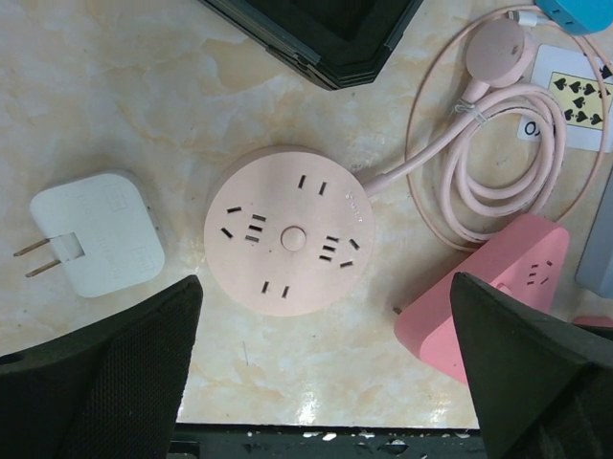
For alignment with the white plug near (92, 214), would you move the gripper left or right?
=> left
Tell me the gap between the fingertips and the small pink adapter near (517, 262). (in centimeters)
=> about 17.0 centimeters
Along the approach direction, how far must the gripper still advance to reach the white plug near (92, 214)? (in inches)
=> about 2.6 inches
